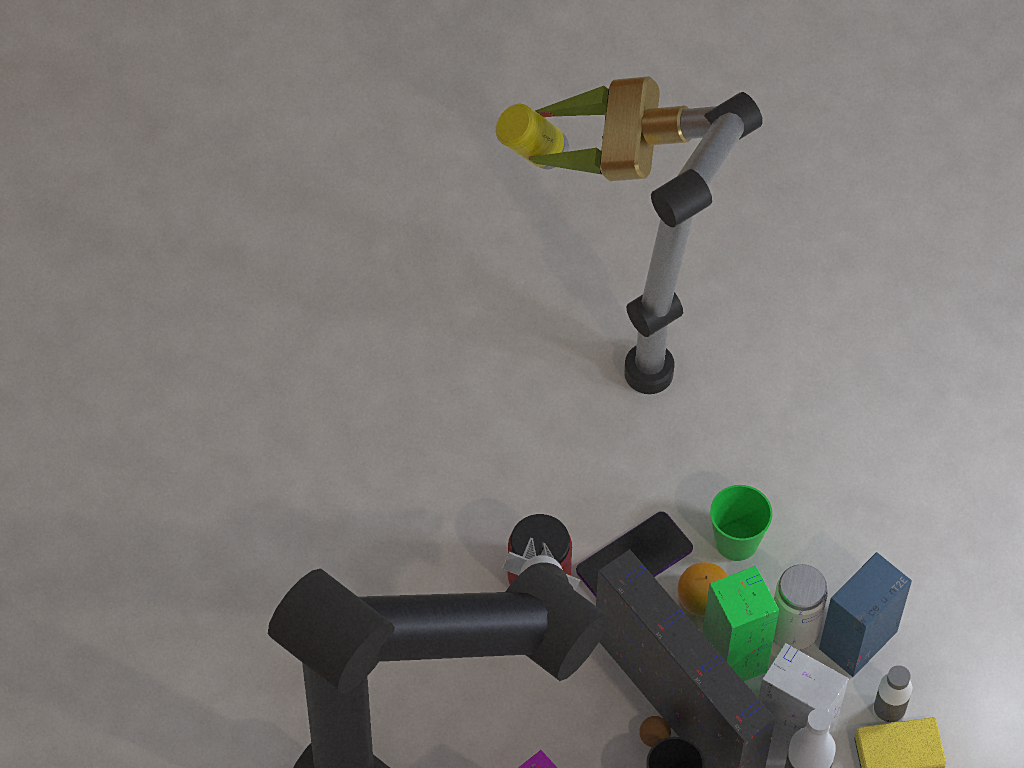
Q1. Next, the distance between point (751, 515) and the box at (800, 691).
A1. around 35 centimetres

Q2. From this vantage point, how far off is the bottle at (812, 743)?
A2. around 382 centimetres

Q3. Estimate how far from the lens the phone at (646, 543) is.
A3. around 416 centimetres

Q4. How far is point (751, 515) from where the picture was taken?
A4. around 415 centimetres

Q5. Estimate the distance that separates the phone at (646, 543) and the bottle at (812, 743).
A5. around 46 centimetres

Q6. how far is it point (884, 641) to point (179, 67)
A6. around 141 centimetres

